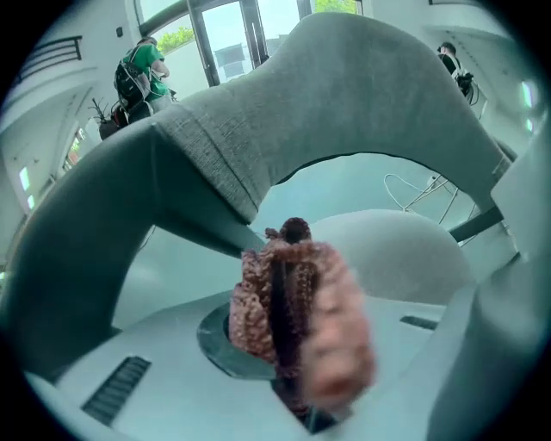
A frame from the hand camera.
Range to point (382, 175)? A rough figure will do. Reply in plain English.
91 centimeters or so.
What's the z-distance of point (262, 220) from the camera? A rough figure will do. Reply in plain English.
Roughly 81 centimeters from the viewpoint.
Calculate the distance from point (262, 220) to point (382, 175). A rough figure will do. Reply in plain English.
Just about 108 centimeters.
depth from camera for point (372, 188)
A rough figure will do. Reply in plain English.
Depth: 83 centimeters.
